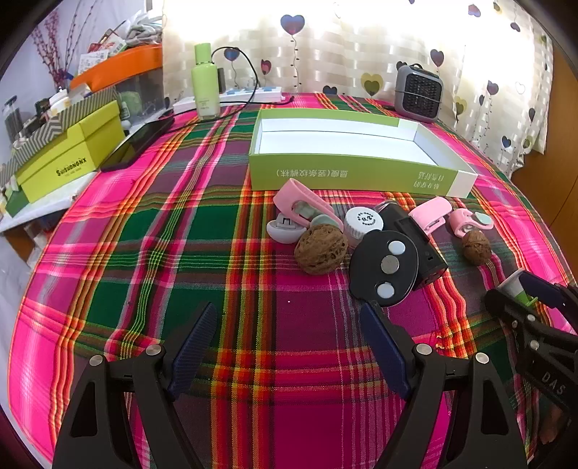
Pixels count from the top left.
Which sits further from the lens, the large walnut at (321, 248) or the green bottle at (205, 81)?
The green bottle

How far is the spot at (263, 193) from where the picture was taken? Measure in centimetres.
18.5 cm

depth from camera for the power strip at (246, 94)
Measure in centimetres.
38.7 cm

How far into the scene is the black oval disc at (384, 269), counting from the camera? Measure in centimetres.
11.2 cm

What depth would a depth sensor at the camera report for the empty green tray box at (354, 171)? Measure in centimetres.
17.3 cm

Report the depth value at the white cap at (363, 224). Measure in centimetres.
13.9 cm

In this picture, how far from the camera is the dark tablet at (139, 143)? Measure in centimetres.
27.1 cm

Depth of the small walnut at (476, 247) from the viewer? Measure in centimetres.
12.6 cm

